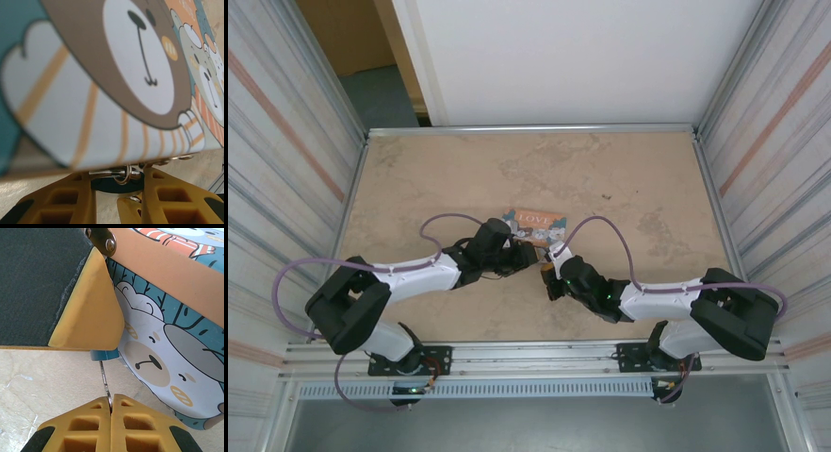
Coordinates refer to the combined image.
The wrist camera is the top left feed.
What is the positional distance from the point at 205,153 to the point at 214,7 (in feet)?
1.035

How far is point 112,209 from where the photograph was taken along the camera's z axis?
0.202 m

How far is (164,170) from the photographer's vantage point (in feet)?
0.916

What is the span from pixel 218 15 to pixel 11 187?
47.3cm

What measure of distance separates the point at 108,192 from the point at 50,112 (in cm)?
6.2

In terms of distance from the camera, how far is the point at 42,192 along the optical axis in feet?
0.232

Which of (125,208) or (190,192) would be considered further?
(125,208)

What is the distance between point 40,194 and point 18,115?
0.168 ft

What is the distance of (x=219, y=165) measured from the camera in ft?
1.705

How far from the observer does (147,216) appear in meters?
0.061

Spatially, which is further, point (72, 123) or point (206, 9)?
point (206, 9)

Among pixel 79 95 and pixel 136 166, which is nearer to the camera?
pixel 79 95

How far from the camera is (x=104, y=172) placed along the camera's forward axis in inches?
3.15

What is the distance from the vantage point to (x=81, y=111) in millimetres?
36

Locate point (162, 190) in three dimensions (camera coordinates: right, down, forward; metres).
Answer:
(0.020, 0.030, 0.070)

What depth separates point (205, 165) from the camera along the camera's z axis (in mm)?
423

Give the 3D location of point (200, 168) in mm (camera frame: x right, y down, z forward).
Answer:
(198, 127, 403)

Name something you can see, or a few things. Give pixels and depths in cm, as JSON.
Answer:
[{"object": "silvery clasp", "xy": [105, 172], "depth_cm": 8.0}]
